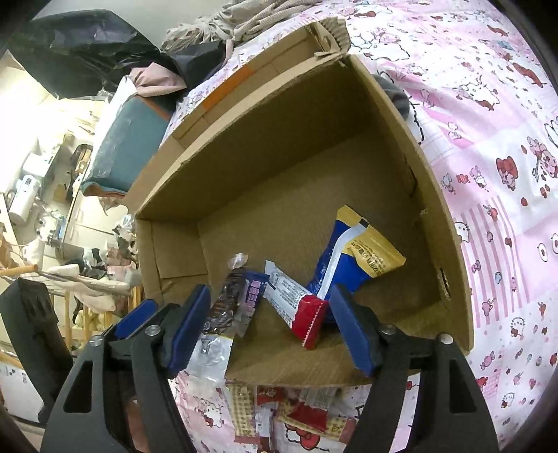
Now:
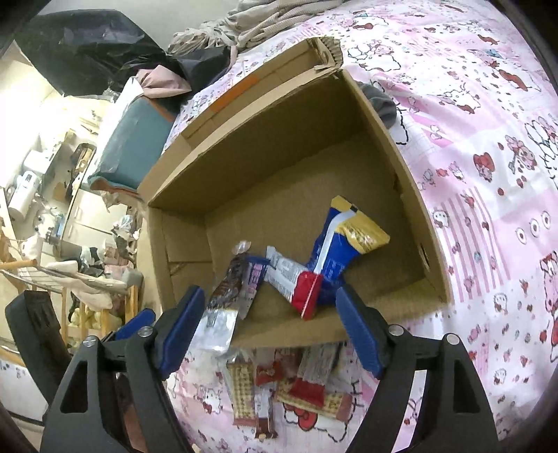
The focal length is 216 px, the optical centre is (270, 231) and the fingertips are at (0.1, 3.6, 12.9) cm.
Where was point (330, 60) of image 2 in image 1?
[333, 45]
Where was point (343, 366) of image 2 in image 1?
[347, 394]
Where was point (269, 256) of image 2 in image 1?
[268, 272]
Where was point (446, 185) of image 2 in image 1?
[467, 194]
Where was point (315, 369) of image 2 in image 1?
[317, 396]
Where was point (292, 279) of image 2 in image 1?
[292, 304]
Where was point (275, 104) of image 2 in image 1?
[270, 98]
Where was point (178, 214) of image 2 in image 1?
[168, 223]
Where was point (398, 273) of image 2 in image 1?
[412, 297]
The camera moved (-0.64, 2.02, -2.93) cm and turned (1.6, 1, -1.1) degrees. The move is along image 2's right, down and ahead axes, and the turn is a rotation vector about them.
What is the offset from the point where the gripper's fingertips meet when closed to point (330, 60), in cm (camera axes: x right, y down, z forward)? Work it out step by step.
Match in image 1: (333, 45)
Lens distortion: too large to triangulate
Estimated depth: about 15.0 cm
Right of the camera: about 5.7 cm
Down from the camera: about -16.4 cm
Offset = (right, down, depth) - fingertips = (5.7, -16.4, 15.0) - (0.1, 3.6, 12.9) = (5.6, -20.0, 2.1) cm
Between the fingers? no
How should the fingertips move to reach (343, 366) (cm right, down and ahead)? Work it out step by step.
Match in image 1: (347, 394)
Lens distortion: too large to triangulate
Estimated depth: about 17.7 cm
Right of the camera: about 7.4 cm
Down from the camera: about 13.6 cm
Offset = (right, down, depth) - fingertips = (7.4, 13.6, 17.7) - (0.1, 3.6, 12.9) = (7.3, 10.0, 4.8) cm
Between the fingers? no
